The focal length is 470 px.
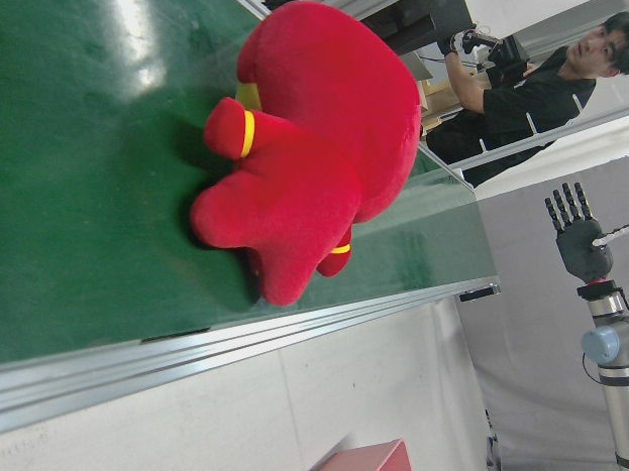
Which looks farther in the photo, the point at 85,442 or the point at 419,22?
the point at 419,22

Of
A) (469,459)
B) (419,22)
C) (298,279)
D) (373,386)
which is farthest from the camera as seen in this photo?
(469,459)

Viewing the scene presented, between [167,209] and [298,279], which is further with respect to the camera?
[298,279]

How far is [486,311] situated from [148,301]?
1.606 meters

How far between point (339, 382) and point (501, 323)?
104.4cm

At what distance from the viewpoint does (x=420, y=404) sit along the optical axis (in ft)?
3.486

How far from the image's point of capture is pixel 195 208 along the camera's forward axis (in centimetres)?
23.3

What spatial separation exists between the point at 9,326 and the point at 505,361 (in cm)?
169.4

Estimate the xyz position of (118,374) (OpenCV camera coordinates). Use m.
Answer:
(-0.079, 0.056, 0.187)

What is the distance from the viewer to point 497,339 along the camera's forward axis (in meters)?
1.625

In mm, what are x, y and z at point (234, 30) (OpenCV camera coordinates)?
(-60, -154, 351)

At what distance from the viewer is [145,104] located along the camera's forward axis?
0.242 meters

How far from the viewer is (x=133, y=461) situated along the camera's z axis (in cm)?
40.4

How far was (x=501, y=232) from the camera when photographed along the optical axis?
1619 mm

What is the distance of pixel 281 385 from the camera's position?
62.6cm

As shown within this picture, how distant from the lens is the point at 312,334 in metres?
0.326

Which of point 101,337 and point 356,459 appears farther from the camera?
point 356,459

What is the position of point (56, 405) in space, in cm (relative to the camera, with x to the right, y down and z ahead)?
(-9.1, 6.0, 16.4)

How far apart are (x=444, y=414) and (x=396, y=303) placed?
0.838 m

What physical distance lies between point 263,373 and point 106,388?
0.435m

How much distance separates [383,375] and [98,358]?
2.653 feet

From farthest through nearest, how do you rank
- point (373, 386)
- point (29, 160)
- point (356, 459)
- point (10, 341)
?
1. point (373, 386)
2. point (356, 459)
3. point (29, 160)
4. point (10, 341)

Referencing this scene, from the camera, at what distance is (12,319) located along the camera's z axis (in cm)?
15.7
